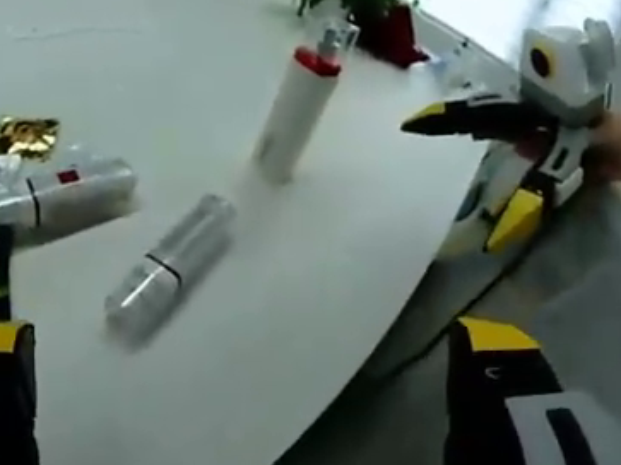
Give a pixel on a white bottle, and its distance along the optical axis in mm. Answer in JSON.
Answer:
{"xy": [55, 195], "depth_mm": 199}

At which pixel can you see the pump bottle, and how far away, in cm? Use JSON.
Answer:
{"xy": [296, 106], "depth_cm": 31.3}

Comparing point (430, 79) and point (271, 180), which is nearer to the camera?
point (271, 180)

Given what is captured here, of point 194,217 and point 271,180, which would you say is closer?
point 194,217

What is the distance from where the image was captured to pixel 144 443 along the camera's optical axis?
162 mm

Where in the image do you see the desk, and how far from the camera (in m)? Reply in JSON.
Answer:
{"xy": [115, 60], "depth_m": 0.397}

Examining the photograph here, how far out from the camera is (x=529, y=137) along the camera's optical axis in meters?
0.28

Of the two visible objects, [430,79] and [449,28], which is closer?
[430,79]

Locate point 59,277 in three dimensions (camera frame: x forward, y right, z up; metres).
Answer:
(0.196, -0.160, -0.037)

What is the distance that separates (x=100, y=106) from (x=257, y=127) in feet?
0.62

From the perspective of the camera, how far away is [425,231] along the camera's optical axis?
42.5 cm

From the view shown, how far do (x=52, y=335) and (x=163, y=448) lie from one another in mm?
93

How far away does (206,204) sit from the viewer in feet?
0.86

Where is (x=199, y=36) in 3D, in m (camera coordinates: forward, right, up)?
(0.565, -0.195, 0.352)

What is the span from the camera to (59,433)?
13.9cm

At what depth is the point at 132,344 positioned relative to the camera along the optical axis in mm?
197

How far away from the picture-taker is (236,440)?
18.8 centimetres

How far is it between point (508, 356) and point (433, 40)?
8.227ft

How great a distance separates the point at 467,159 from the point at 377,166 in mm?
312

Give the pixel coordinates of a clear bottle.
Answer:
(170, 262)

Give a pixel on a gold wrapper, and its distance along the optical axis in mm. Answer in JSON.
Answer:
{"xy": [24, 134], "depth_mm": 246}

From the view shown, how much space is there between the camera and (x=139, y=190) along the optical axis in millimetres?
278
